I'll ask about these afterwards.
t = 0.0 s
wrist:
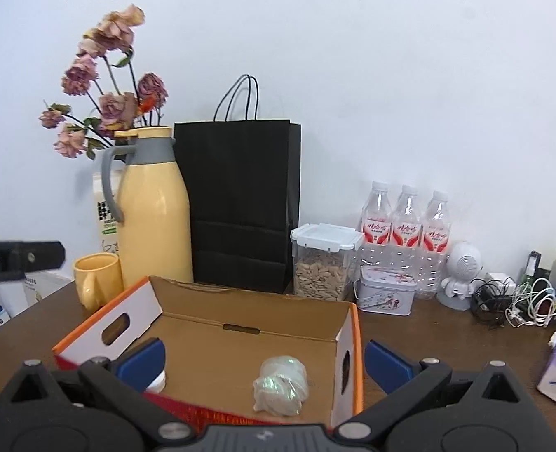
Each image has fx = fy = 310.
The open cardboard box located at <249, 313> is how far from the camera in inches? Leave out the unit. 17.7
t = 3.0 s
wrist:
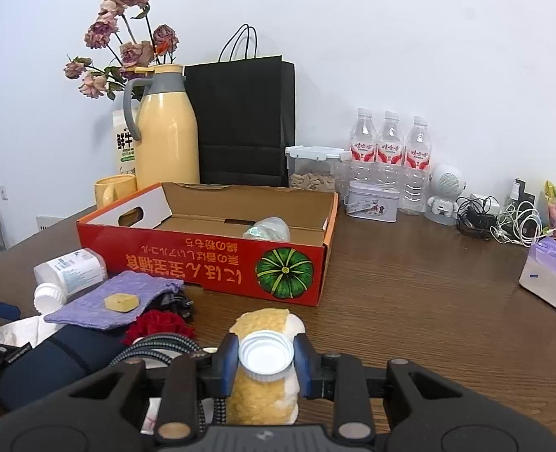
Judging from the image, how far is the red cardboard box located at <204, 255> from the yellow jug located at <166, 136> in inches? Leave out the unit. 13.8
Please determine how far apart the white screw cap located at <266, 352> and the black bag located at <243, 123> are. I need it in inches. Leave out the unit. 23.6
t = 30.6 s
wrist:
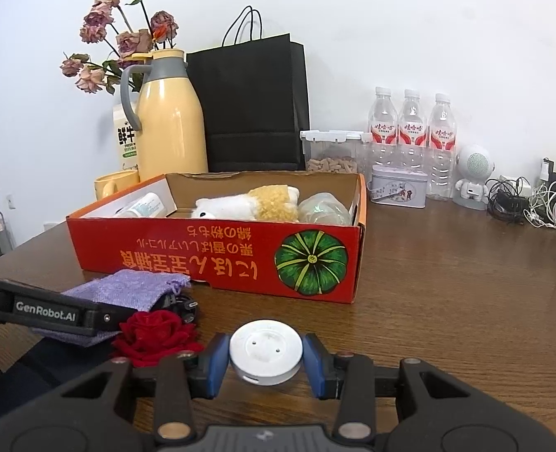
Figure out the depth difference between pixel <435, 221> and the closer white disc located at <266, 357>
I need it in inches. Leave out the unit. 13.5
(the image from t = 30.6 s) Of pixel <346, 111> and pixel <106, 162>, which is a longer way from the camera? pixel <106, 162>
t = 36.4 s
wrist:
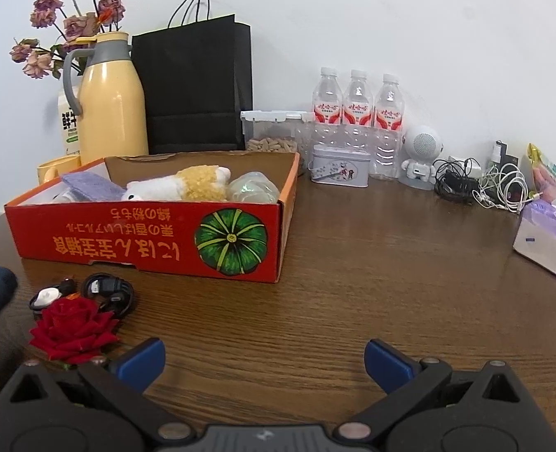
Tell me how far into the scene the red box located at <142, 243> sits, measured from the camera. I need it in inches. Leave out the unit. 9.9
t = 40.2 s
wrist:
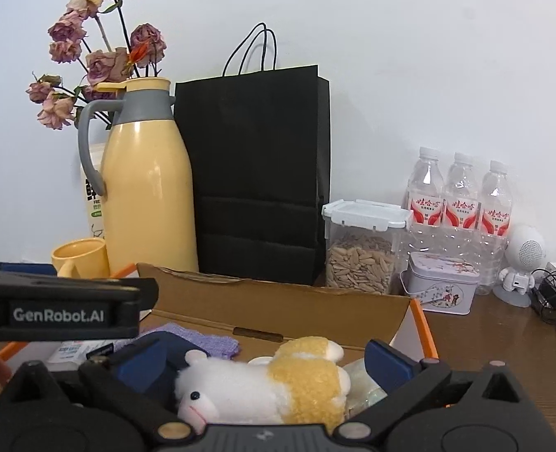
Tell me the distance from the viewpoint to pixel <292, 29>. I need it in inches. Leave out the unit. 19.1
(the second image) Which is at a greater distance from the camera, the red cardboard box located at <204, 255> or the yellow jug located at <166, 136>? yellow jug
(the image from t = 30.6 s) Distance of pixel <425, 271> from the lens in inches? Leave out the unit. 12.0
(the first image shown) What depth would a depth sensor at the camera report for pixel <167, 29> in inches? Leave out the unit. 25.2
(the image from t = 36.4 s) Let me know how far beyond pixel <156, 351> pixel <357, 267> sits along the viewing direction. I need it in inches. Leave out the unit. 6.9
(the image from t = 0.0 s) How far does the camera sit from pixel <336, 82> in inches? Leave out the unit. 23.2
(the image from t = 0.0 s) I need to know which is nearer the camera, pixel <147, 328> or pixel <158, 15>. pixel <147, 328>
